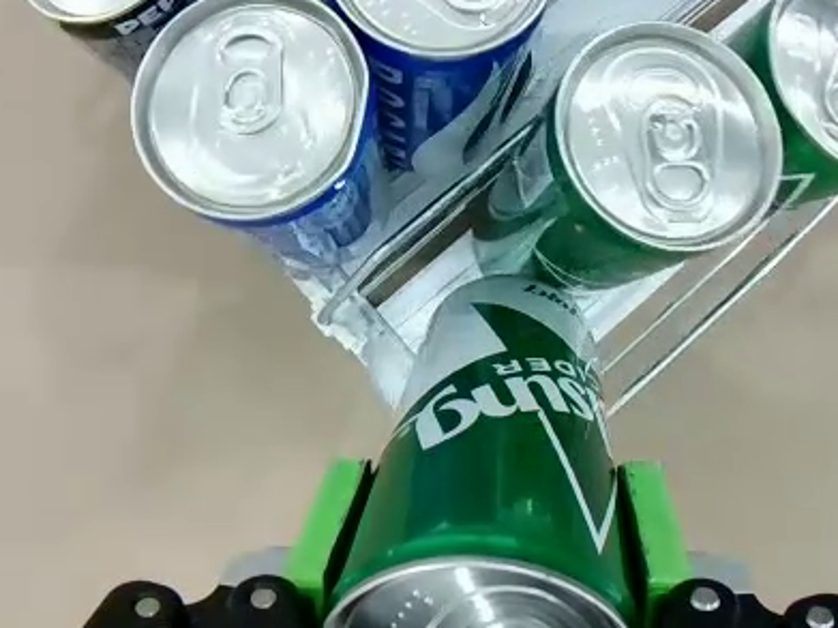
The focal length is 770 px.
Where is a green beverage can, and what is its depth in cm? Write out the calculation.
Location: (496, 472)
Opposite edges: (364, 508), (619, 518)
Apparent span = sqrt((619 - 364)**2 + (518 - 508)**2) = 255 px
Real span ~ 4.1 cm
Distance from the camera = focal length * real span / apparent span = 770 * 4.1 / 255 = 12.4 cm
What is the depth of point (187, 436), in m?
0.288
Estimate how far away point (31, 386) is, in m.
0.284
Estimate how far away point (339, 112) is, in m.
0.156
